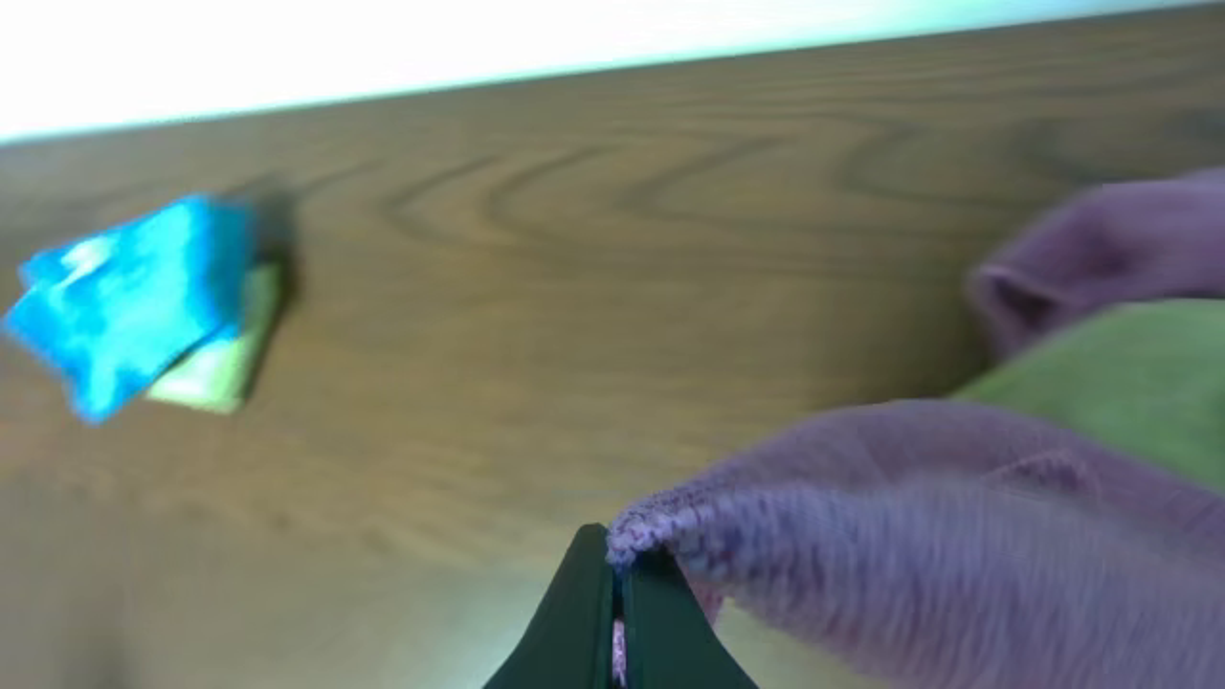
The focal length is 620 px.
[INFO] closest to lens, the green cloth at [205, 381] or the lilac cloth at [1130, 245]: The lilac cloth.
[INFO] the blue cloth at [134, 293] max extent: 180 millimeters.
